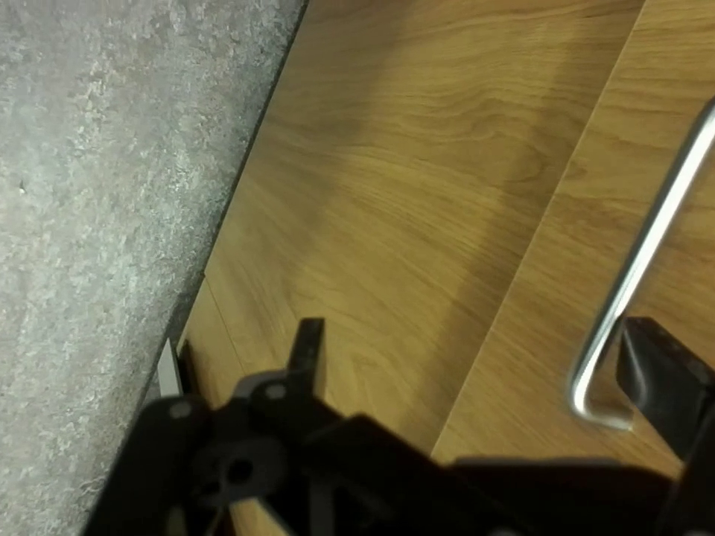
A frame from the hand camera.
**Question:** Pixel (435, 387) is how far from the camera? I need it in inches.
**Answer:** About 11 in.

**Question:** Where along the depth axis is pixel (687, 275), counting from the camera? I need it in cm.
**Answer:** Roughly 18 cm.

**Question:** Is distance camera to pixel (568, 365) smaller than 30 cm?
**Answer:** Yes.

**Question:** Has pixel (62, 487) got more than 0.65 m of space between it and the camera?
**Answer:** Yes.

